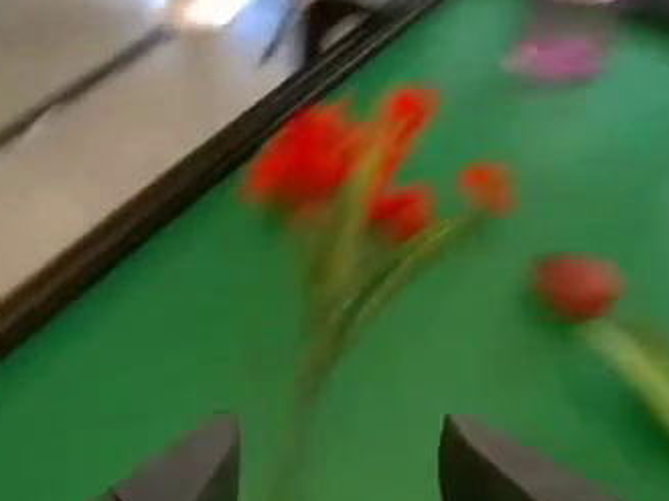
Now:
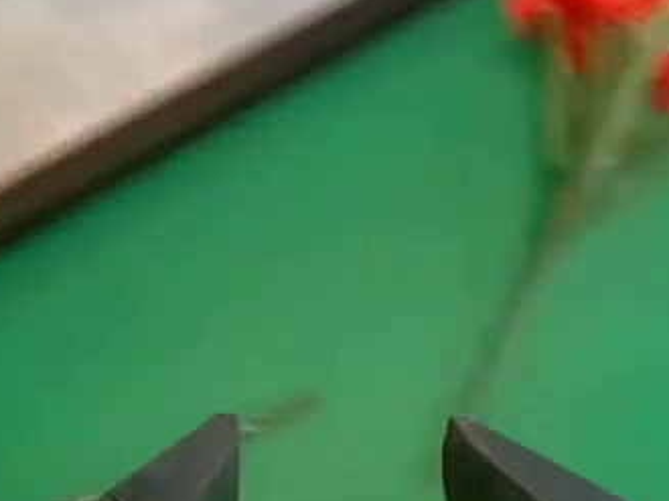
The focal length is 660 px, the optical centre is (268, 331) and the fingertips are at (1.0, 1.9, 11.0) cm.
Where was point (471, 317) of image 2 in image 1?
[270, 443]
